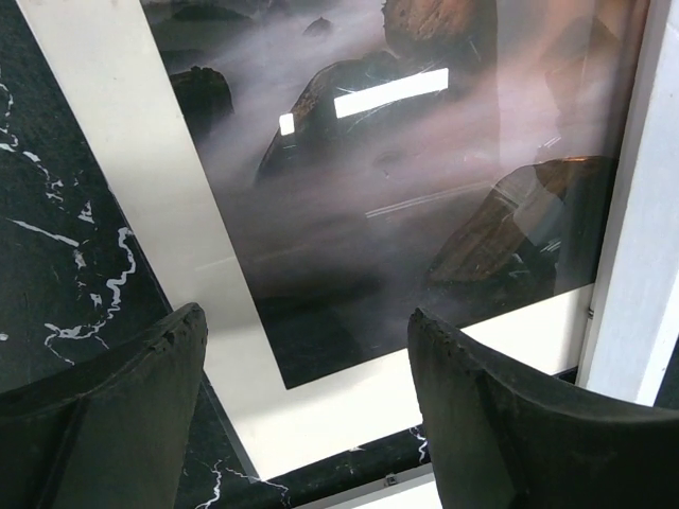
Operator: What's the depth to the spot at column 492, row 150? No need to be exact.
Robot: 0.15 m.
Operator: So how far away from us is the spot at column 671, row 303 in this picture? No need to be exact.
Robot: 0.17 m.
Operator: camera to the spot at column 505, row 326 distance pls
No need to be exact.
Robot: 0.19 m.
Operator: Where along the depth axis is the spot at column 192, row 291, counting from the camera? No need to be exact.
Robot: 0.15 m.
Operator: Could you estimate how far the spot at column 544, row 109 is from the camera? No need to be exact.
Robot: 0.14 m.
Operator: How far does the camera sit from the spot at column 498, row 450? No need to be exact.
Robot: 0.08 m.
